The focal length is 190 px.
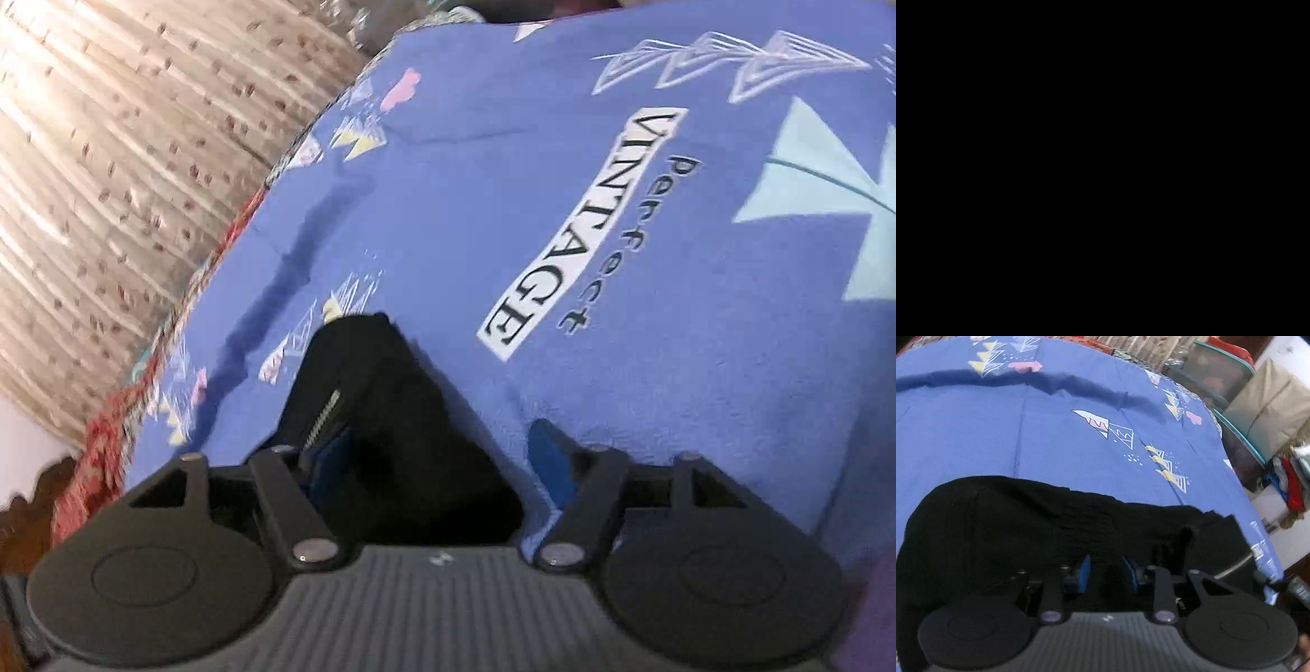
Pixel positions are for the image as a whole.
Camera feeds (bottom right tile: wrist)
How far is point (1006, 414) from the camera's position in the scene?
0.265 meters

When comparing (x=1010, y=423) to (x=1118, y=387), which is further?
(x=1118, y=387)

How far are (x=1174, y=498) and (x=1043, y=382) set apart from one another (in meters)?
0.377

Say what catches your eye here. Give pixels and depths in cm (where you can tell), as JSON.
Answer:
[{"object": "black pants", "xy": [1025, 522]}, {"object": "beige covered box", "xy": [1271, 408]}, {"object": "blue patterned bedspread", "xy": [1051, 439], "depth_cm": 27.0}]

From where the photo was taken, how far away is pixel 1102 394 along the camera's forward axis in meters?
0.422

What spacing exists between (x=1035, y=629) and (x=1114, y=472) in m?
0.256

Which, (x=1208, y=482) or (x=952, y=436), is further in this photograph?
(x=1208, y=482)

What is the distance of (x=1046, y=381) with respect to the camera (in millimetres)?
347

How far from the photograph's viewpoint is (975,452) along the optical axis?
194mm

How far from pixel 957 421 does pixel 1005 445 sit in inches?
4.38

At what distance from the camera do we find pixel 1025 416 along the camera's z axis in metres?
0.283

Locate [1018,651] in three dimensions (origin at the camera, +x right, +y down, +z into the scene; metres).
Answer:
(-0.026, 0.040, 0.042)

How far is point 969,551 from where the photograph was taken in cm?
12.2

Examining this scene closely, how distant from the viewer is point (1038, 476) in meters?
0.216

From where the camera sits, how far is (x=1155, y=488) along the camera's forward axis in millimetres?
305

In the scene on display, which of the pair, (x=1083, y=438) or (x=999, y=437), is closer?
(x=999, y=437)

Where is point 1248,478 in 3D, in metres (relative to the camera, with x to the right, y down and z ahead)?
(0.584, -0.152, 0.644)

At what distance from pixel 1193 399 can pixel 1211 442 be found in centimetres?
21.1
